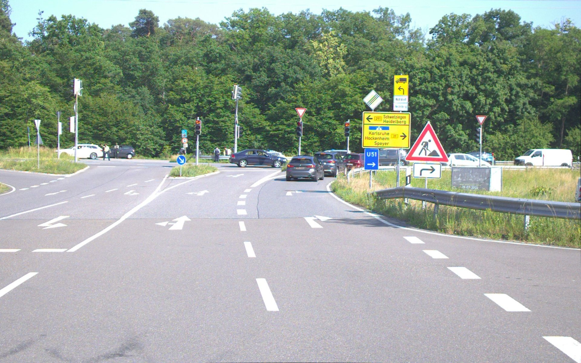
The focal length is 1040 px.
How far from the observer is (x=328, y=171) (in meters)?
59.1

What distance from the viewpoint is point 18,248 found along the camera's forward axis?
17.4 meters

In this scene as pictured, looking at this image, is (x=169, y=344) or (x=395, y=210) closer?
(x=169, y=344)

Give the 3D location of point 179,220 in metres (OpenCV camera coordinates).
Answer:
(-2.63, 1.03, 25.01)

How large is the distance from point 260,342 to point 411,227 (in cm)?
1450

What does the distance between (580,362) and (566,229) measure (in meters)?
12.0

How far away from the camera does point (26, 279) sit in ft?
42.1

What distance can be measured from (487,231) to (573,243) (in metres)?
2.46

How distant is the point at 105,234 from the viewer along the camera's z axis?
2070cm

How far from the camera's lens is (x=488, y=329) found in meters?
9.39

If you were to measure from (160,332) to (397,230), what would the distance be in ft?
44.5

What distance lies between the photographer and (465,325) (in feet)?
31.6

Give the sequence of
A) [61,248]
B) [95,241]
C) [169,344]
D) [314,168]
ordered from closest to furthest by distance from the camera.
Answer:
[169,344]
[61,248]
[95,241]
[314,168]

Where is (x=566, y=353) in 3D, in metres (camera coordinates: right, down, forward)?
(2.24, 1.41, 8.33)

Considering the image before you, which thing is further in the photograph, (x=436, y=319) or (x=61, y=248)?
(x=61, y=248)

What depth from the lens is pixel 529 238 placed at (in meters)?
19.7

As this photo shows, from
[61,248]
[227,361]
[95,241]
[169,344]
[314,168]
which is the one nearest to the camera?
[227,361]

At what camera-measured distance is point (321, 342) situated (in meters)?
8.70

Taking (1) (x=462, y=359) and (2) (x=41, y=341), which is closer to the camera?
(1) (x=462, y=359)

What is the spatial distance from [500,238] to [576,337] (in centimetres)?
1094

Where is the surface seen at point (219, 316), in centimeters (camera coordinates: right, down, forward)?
(-67, 134, 1007)

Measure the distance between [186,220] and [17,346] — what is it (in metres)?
16.5

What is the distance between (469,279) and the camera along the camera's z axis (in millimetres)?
13324
